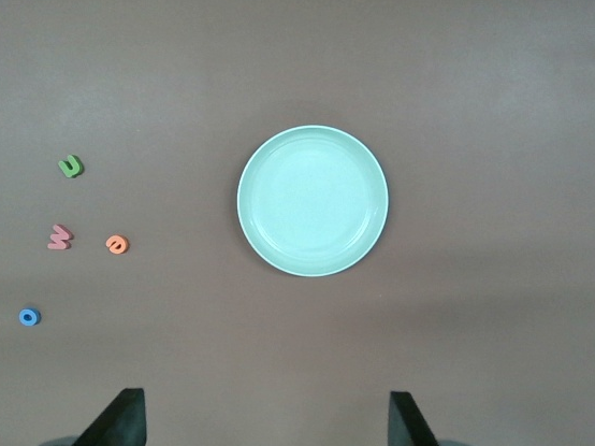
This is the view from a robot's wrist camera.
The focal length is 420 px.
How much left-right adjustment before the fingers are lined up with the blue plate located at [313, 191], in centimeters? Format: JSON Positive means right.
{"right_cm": 3.5}
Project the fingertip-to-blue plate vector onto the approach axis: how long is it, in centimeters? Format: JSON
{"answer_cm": 40.8}
